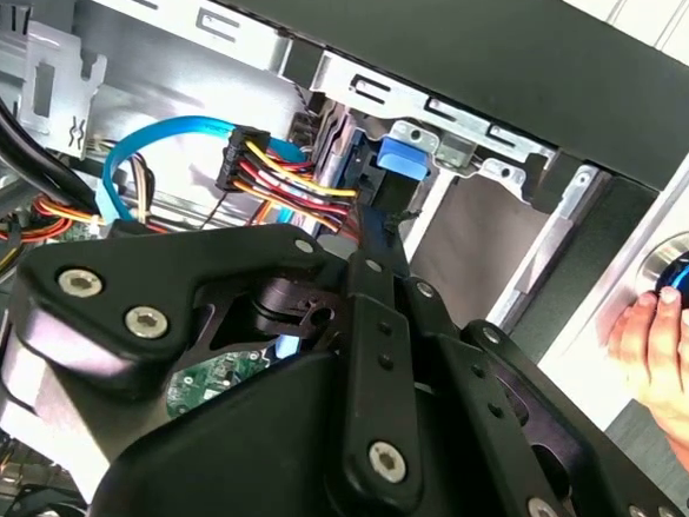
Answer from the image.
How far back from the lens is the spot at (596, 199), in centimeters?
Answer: 15.8 cm
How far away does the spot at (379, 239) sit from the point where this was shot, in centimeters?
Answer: 14.3 cm
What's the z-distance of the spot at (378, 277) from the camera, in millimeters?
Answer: 122 mm
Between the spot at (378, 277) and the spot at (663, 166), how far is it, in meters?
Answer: 0.106 m
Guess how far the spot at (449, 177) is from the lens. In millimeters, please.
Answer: 170 mm
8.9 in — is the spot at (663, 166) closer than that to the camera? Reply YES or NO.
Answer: YES
